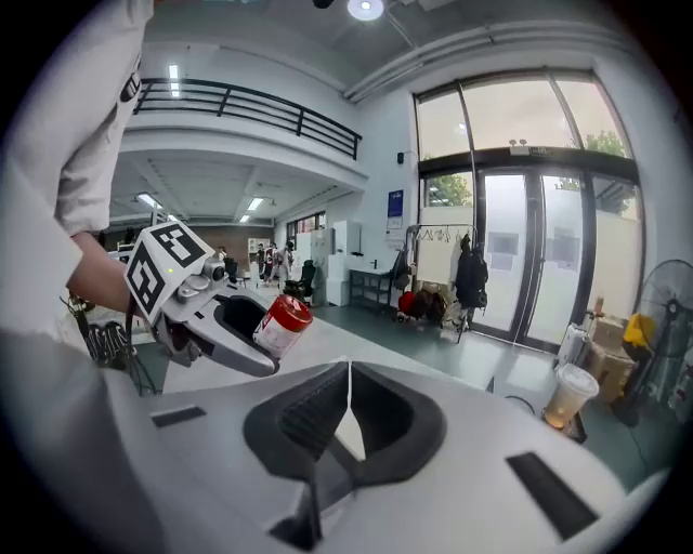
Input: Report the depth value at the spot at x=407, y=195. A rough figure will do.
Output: approx. 2.4 m
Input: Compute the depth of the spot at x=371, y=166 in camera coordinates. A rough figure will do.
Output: approx. 2.8 m
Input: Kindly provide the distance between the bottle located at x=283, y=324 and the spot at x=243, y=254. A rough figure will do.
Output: approx. 6.4 m
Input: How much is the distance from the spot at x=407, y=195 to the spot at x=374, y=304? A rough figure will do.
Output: approx. 2.0 m
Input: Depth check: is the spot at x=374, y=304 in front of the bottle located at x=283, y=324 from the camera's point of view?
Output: no
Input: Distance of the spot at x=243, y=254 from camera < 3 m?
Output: no
